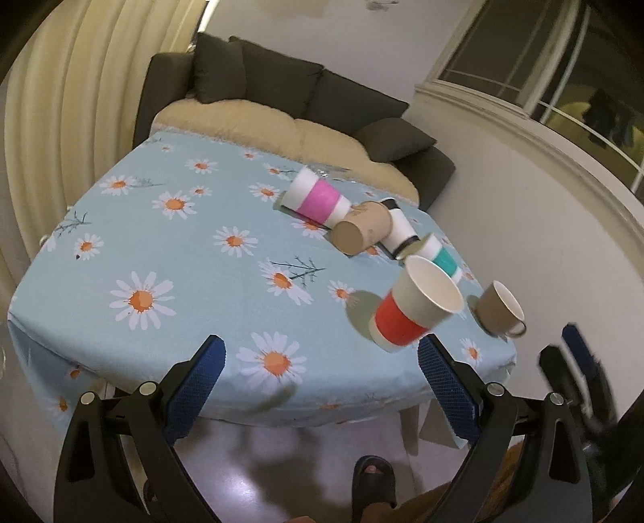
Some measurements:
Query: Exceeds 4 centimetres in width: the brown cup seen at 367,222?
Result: yes
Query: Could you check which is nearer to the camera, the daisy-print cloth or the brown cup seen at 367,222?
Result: the daisy-print cloth
